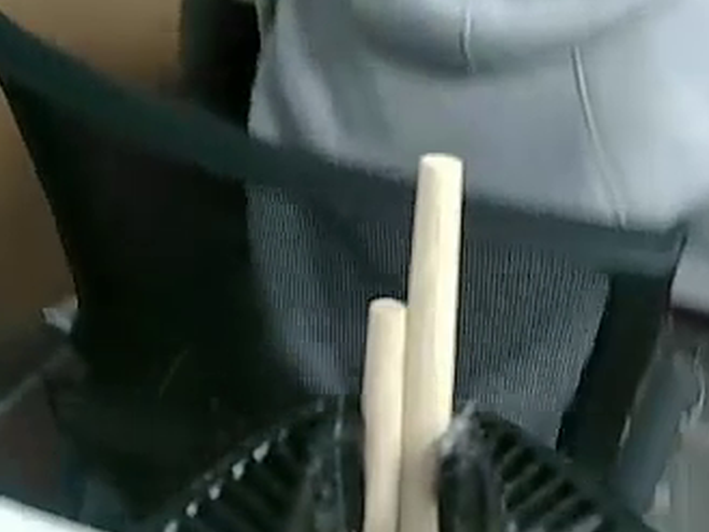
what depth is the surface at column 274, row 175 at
Looks like 58.5 cm.

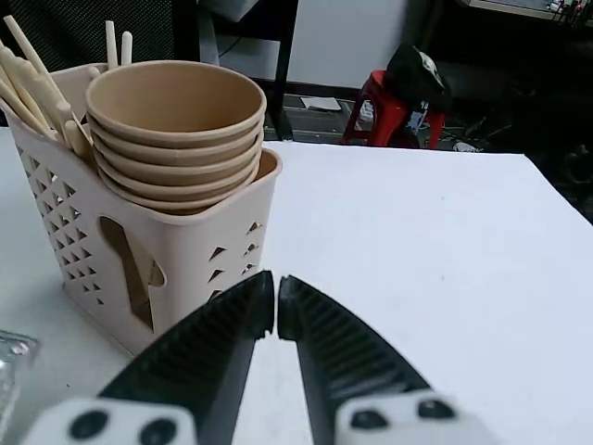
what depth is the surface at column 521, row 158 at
Looks like 51.9 cm.

